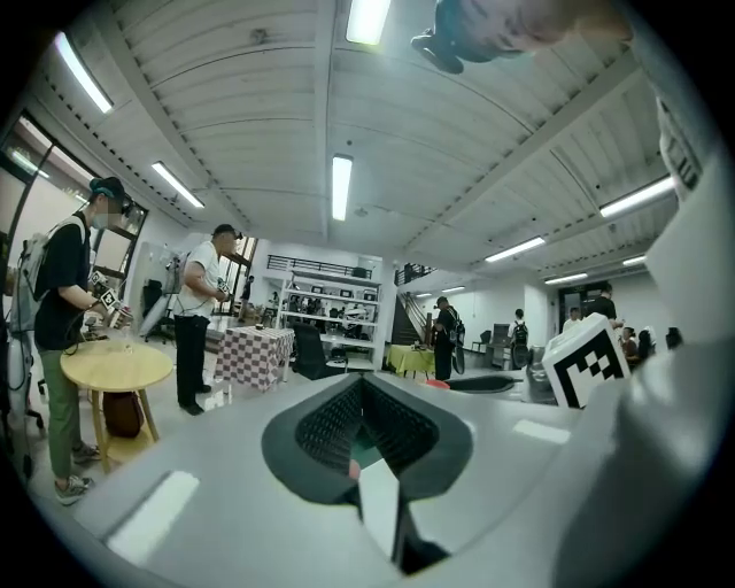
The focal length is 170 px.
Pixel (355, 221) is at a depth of 3.18 m.
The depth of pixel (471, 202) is 1.90 m.
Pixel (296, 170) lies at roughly 1.98 m from the camera.
